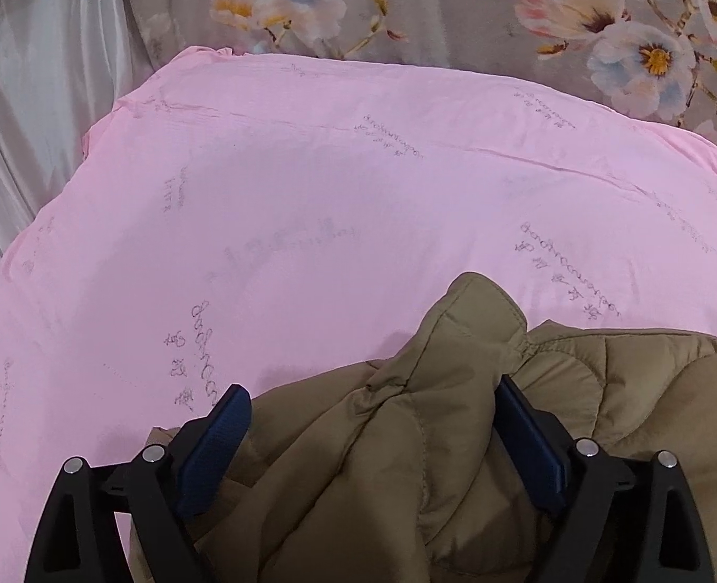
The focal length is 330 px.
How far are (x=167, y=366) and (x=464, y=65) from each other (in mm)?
550

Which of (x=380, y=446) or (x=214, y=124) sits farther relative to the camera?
(x=214, y=124)

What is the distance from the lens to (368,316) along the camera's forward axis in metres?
0.16

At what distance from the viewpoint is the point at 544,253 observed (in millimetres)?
191

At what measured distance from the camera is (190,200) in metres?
0.25

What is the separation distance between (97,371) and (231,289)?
0.10 metres

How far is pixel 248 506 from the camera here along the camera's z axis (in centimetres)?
8.9

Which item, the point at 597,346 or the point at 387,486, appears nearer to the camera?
the point at 387,486

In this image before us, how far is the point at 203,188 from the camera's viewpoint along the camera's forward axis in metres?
0.26

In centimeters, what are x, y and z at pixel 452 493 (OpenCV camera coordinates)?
(3.1, 6.8, 9.1)

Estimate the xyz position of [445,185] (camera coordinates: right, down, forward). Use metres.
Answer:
(0.069, -0.084, 0.243)

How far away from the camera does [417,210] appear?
0.731ft

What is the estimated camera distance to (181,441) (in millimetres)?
76

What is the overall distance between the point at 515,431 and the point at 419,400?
3.6cm

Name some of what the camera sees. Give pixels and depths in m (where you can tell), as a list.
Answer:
- pink sheet (261, 188): 0.249 m
- olive quilted jacket (419, 478): 0.094 m
- white curtain (23, 109)

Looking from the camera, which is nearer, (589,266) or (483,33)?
(589,266)

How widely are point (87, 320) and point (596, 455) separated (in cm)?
27.7

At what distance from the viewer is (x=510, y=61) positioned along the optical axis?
0.37 metres
